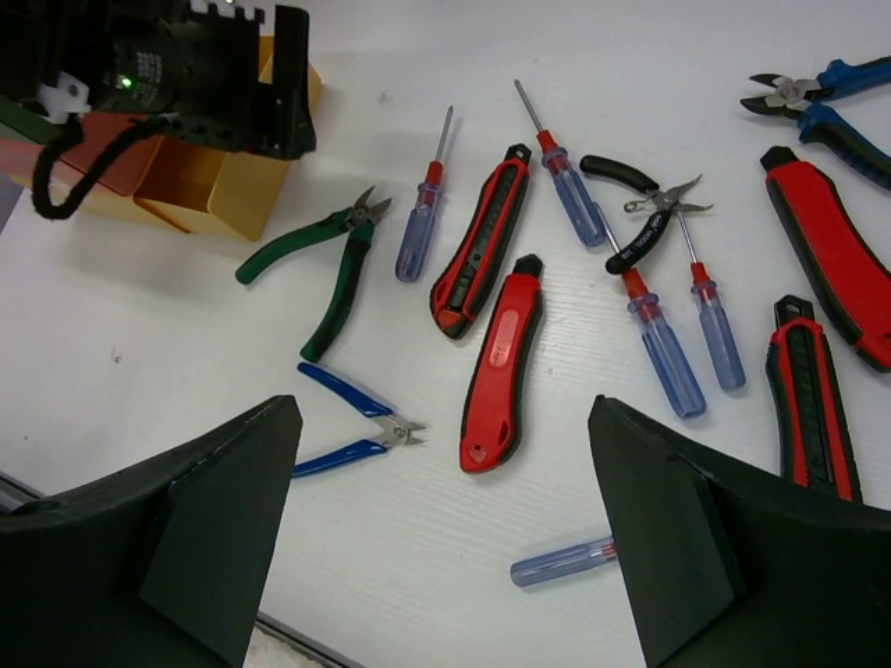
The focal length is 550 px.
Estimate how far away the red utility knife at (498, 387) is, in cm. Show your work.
Physical size ≈ 15.2 cm
Edge pixels: (484, 471), (520, 259)
Size in pixels = √((520 - 484)² + (471 - 259)²) = 215 px
Depth = focal length · physical size / size in pixels = 550 · 15.2 / 215 = 38.9 cm
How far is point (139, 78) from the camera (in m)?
0.283
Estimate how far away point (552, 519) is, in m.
0.342
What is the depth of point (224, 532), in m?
0.102
